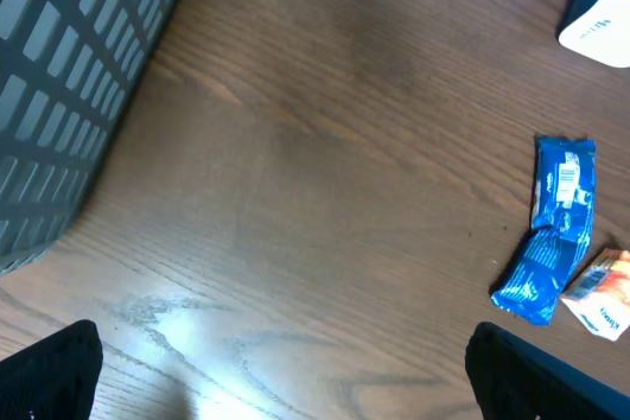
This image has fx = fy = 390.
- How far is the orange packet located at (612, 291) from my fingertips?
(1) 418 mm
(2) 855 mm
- 1
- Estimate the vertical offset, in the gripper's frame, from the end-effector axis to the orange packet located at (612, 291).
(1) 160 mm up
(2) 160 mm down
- 2
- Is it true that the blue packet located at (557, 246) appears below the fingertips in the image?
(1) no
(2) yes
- 1
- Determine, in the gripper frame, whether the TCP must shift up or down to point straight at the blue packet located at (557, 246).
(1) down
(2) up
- 1
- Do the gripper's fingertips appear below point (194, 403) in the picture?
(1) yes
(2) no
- 2
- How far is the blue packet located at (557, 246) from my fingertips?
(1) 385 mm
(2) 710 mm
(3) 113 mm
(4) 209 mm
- 1
